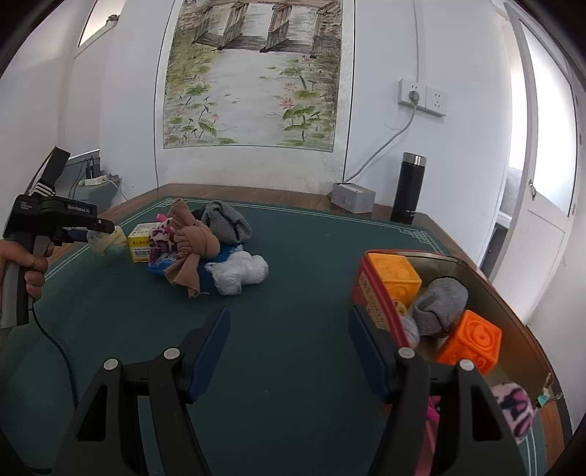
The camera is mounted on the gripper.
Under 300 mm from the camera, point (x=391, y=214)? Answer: No
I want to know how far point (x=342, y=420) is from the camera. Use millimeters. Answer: Maybe 133 mm.
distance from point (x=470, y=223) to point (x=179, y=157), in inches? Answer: roughly 44.8 in
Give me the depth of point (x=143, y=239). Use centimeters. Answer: Somewhere near 27.7 cm.
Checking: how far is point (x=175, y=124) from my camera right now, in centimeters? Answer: It's roughly 67.0 cm from the lens.
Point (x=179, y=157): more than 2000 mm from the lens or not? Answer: No
